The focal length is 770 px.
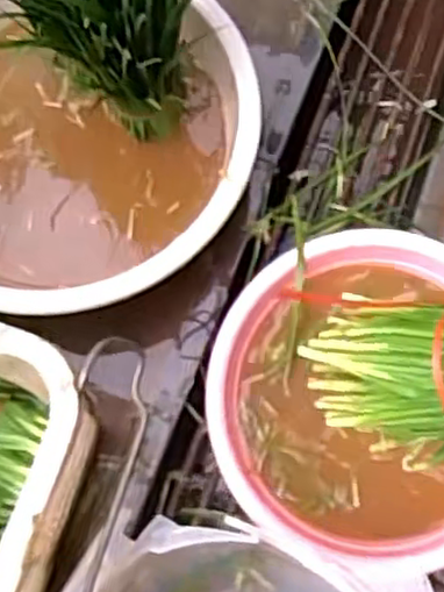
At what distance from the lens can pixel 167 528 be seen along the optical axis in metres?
0.816

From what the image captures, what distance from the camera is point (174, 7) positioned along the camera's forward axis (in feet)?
2.657

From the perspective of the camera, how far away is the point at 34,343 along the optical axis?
0.730 metres

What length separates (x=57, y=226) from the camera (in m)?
1.045

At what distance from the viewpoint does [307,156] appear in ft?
3.786

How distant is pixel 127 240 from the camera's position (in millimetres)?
1067

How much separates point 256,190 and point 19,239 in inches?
13.32

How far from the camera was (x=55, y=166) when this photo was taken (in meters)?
1.049

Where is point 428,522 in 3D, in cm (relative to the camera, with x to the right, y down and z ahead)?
(24.5, 26.4, 93.0)

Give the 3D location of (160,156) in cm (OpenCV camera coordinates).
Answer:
(-8.4, -19.6, 107.7)

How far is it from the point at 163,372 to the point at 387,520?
1.534 ft

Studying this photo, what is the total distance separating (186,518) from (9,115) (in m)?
0.575

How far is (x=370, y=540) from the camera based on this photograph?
2.974ft

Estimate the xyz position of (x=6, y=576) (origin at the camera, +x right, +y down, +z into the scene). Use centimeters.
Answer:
(-17.6, 22.9, 69.6)

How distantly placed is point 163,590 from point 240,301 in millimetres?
350

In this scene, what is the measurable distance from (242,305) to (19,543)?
374 mm

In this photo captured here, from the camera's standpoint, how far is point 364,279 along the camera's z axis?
0.993m

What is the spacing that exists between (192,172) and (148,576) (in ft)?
1.684
